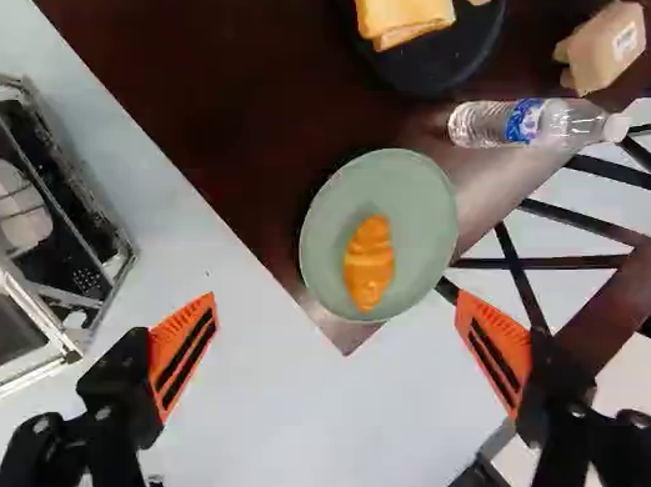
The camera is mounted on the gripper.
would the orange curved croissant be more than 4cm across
yep

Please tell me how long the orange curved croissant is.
Roughly 13.5cm at its longest.

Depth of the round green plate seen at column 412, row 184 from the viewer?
Close to 42.7cm.

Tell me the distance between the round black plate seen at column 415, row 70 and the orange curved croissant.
25.5cm or so.

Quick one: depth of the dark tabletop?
Roughly 30.0cm from the viewpoint.

